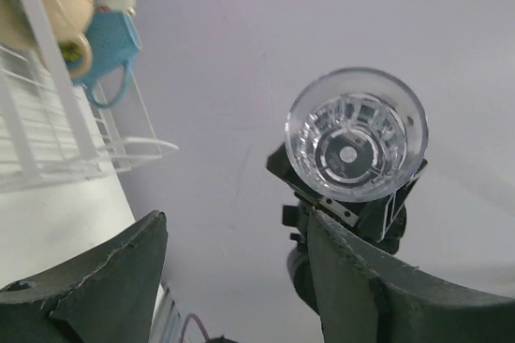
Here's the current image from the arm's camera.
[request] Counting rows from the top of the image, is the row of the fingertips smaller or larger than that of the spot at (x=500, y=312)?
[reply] smaller
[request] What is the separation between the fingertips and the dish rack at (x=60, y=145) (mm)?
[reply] 415
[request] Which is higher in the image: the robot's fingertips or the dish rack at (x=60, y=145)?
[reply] the dish rack at (x=60, y=145)
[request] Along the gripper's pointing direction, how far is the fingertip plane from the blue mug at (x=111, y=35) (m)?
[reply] 0.320
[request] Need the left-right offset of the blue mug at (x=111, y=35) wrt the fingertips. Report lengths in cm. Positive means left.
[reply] 15.5
